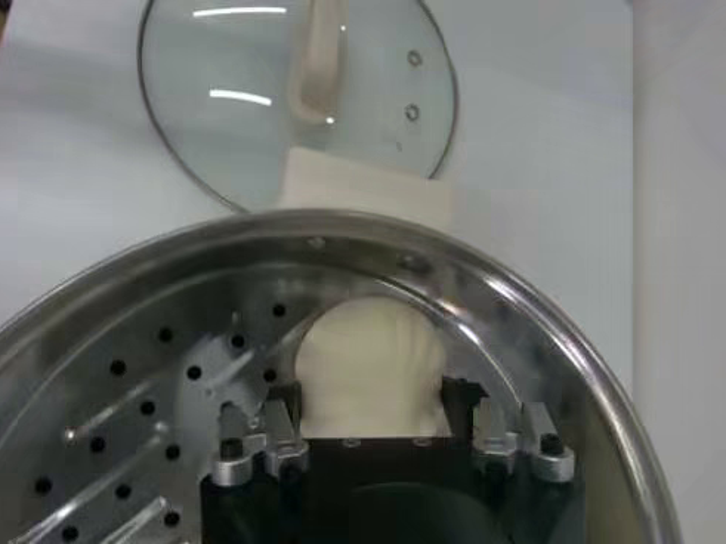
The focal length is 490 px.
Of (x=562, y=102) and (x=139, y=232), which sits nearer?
(x=139, y=232)

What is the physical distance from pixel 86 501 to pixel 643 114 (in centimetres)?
61.1

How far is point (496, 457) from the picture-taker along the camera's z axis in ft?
0.493

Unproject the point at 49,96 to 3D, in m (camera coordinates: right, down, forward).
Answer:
(-0.250, -0.139, 0.381)

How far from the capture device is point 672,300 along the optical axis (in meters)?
0.470

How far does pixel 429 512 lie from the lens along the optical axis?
0.421 ft

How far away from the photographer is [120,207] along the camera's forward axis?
0.377m

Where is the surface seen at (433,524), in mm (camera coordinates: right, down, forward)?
(19, 66, 126)

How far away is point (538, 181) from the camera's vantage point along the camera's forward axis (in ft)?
1.597

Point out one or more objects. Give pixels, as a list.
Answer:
- baozi (371,362)

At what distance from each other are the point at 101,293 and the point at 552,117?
1.499ft

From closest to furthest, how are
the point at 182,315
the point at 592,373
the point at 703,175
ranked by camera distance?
the point at 592,373 < the point at 182,315 < the point at 703,175

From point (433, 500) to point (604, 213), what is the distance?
1.483ft

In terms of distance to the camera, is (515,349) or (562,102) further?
(562,102)

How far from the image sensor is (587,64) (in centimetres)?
53.5

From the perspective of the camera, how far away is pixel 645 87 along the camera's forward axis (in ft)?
1.792

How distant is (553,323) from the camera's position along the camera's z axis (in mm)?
242

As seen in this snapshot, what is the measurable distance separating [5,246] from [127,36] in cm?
20.0
